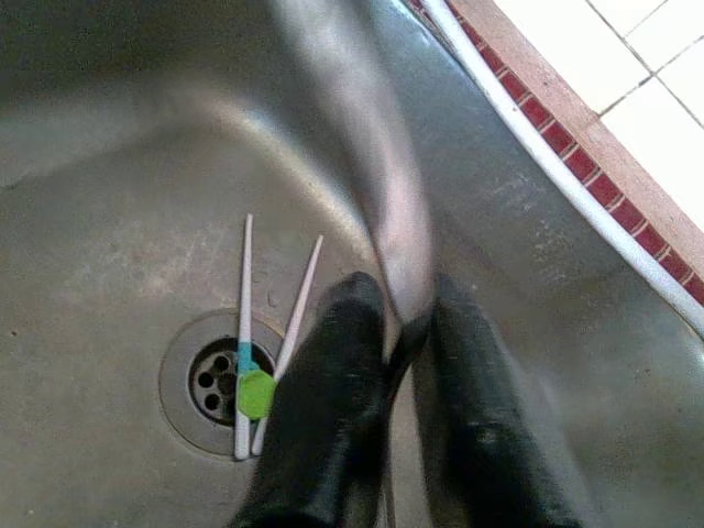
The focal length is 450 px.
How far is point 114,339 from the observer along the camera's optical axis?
0.753 ft

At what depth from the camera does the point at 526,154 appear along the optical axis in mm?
240

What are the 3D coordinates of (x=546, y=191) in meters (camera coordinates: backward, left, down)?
(-0.243, -0.107, -0.036)

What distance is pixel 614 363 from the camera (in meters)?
0.259

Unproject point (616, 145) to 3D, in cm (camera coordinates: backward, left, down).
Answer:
(-29.0, -17.5, -7.4)

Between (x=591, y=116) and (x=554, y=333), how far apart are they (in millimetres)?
147

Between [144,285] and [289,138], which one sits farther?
[289,138]

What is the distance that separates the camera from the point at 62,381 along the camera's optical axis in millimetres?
212

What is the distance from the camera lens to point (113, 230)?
0.252 m

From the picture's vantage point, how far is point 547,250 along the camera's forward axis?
10.20 inches

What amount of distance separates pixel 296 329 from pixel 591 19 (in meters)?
0.269

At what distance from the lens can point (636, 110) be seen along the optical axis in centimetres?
28.3

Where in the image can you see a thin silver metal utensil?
[373, 165]

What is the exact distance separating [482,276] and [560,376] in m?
0.082

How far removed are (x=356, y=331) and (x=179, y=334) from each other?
20.5cm

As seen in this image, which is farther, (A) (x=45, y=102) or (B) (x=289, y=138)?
(B) (x=289, y=138)

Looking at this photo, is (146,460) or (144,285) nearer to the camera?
(146,460)

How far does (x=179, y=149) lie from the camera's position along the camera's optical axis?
298mm
